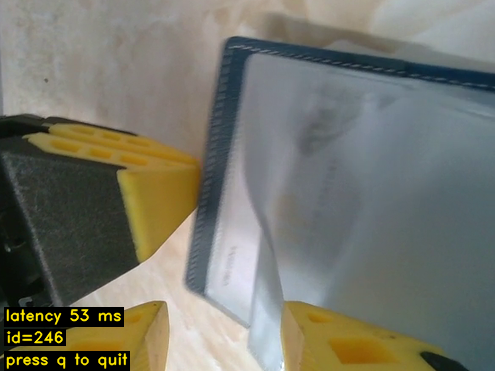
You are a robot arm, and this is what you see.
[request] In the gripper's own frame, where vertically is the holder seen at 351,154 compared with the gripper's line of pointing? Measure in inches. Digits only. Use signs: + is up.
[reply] +1.6
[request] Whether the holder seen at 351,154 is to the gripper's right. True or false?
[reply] True
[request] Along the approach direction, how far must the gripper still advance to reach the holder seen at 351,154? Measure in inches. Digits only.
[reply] 0.7
